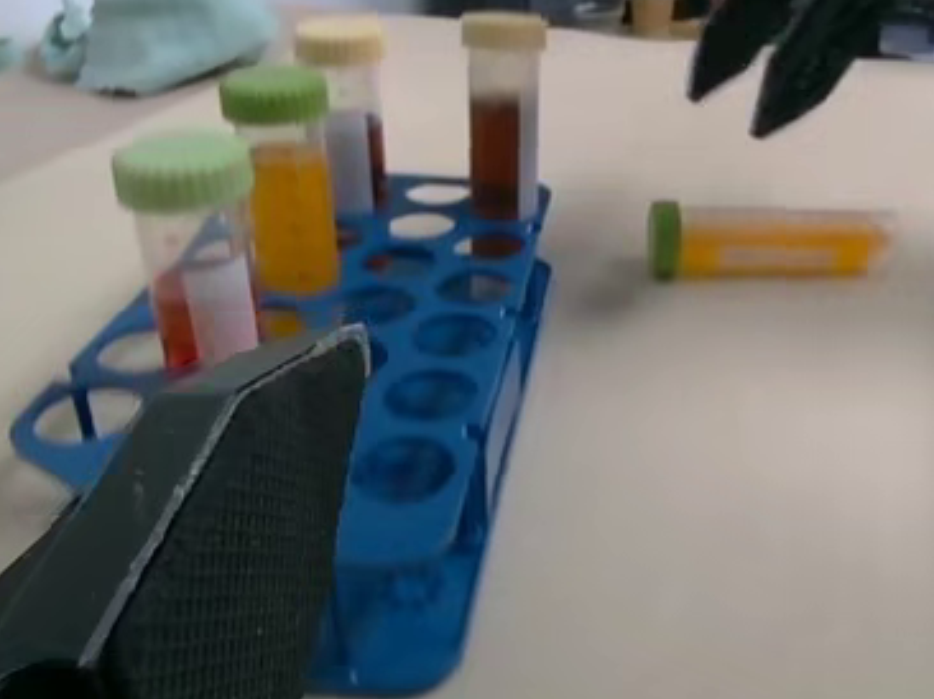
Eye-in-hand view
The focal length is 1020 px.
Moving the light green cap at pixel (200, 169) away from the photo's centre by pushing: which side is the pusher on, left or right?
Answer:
right
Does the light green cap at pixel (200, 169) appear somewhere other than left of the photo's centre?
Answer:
no
